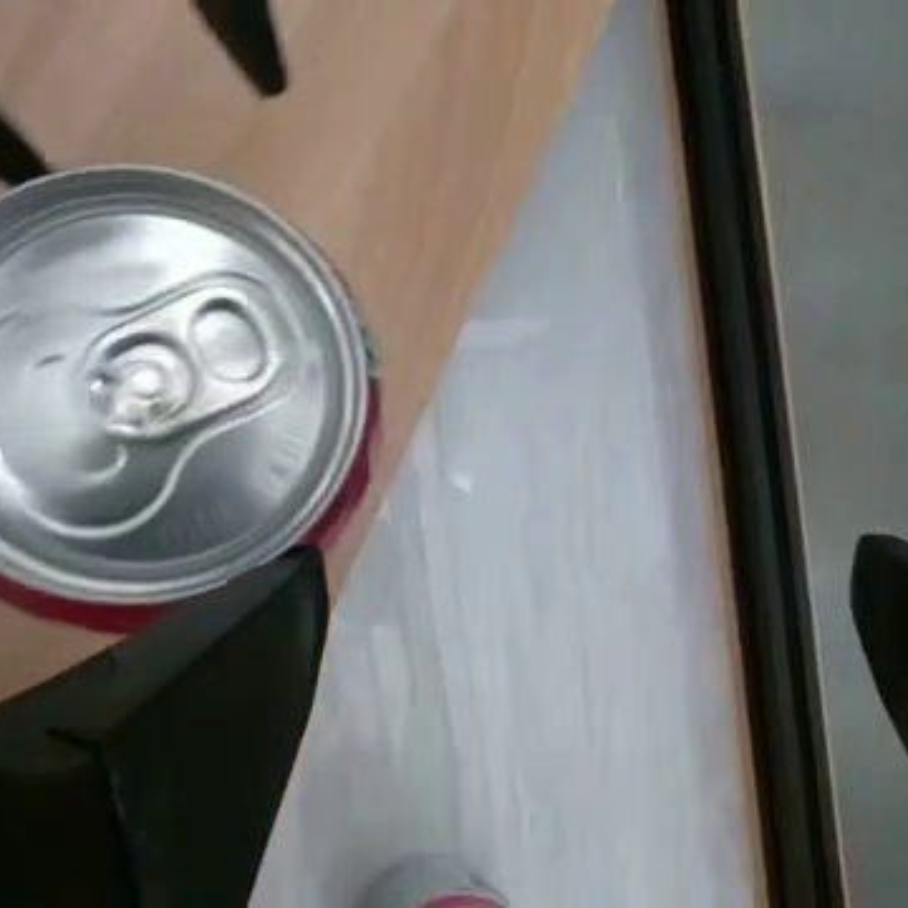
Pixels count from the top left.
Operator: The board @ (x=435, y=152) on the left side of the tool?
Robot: Yep
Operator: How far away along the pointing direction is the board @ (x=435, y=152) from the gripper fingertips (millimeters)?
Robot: 166mm
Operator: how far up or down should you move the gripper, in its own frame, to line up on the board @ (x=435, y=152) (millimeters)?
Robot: Up by 54mm
